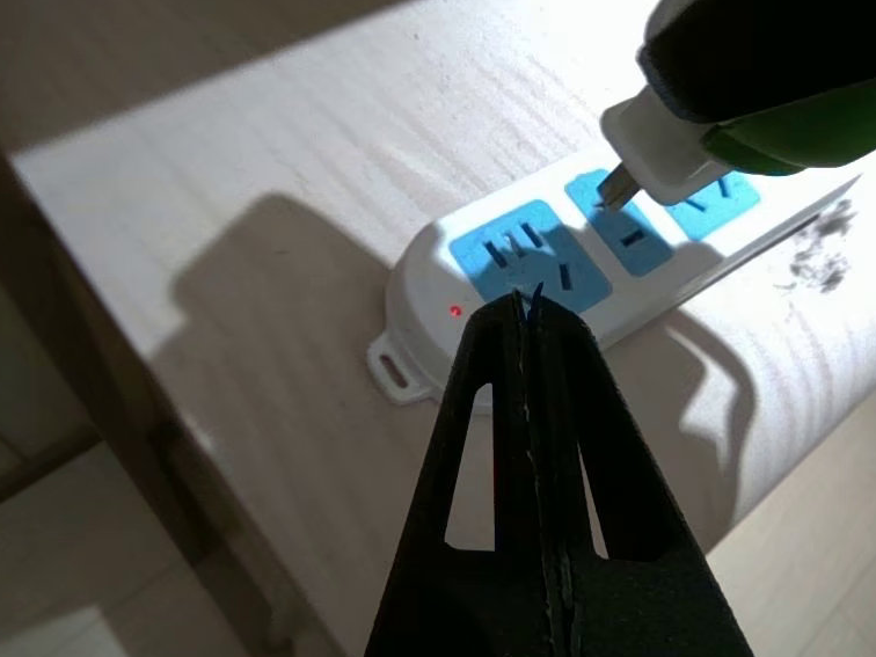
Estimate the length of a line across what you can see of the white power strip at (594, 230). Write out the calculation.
Physical span: about 5.7 cm
Edges: (561, 160), (640, 325)
Span in the image = sqrt((640 - 561)^2 + (325 - 160)^2) = 183 px
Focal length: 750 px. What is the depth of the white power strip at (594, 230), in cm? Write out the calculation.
Distance from the camera = focal length * physical span / span in the image = 750 * 5.7 / 183 = 23.4 cm
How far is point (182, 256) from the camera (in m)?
0.221
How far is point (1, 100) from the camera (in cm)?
23.1
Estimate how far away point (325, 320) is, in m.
0.224
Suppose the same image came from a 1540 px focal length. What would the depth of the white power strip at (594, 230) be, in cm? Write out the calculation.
Distance from the camera = focal length * physical span / span in the image = 1540 * 5.7 / 183 = 48.0 cm
